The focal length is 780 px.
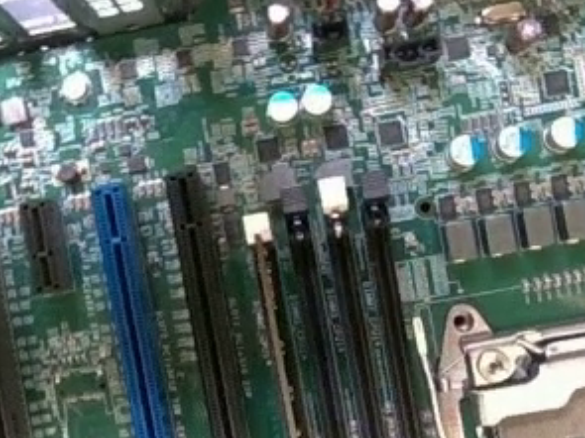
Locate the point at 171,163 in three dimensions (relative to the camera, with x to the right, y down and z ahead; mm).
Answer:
(-34, -15, 217)

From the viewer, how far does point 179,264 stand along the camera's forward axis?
214 millimetres

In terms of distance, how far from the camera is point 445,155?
0.21 meters

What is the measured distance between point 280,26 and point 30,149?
77 millimetres

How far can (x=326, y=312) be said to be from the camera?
0.690ft

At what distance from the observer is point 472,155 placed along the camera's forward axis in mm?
207

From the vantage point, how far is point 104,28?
217mm

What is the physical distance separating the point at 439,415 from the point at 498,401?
0.052 ft

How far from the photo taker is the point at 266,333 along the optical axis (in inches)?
8.32

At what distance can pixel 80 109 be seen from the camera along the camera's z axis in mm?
219

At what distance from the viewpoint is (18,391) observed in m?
0.21

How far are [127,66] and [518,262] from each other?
0.12 m

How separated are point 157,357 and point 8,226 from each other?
0.06m

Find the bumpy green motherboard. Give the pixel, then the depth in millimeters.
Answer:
(90, 393), 212 millimeters

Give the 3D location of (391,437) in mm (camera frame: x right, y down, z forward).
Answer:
(27, 59, 207)
